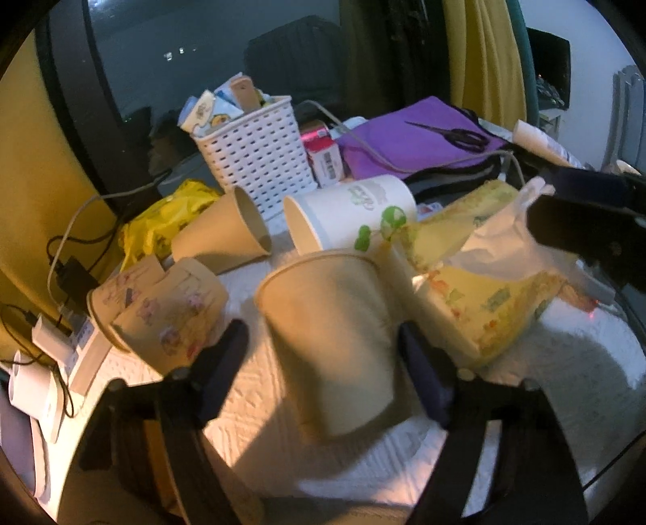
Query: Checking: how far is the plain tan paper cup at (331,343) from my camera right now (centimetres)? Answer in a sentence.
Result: I'd say 9.8 centimeters.
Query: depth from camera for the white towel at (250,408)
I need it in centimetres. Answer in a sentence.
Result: It's 13.8 centimeters away.
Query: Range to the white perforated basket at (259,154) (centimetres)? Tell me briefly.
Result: About 21.7 centimeters.
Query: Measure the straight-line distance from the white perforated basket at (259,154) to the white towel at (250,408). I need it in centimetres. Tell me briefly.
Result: approx 21.6 centimeters
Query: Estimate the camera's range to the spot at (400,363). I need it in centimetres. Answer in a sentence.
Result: I'd say 10.0 centimeters.
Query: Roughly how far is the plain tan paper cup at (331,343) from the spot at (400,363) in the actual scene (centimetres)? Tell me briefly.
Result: Best guess: 3.4 centimeters.
